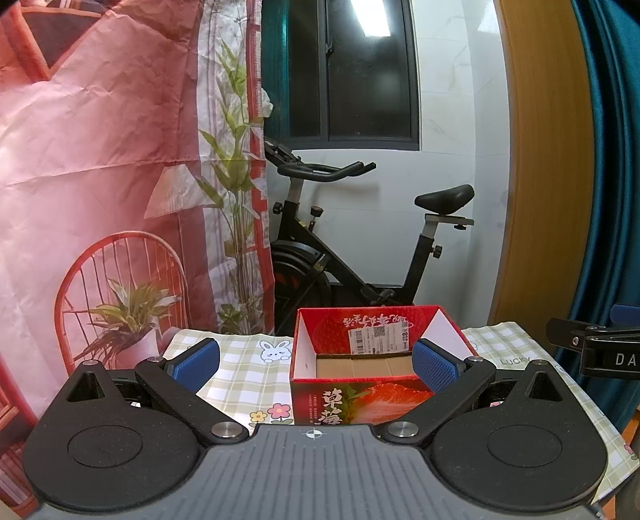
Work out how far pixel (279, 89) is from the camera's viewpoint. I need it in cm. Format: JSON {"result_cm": 156.0}
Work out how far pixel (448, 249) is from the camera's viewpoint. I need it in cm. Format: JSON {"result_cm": 138.9}
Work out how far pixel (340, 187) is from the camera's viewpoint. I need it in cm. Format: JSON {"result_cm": 146.0}
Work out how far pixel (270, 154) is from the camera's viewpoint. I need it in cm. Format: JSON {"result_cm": 112.7}
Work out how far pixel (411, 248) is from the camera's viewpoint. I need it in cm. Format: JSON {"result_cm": 144.4}
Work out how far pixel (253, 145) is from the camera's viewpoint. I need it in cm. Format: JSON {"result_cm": 100.5}
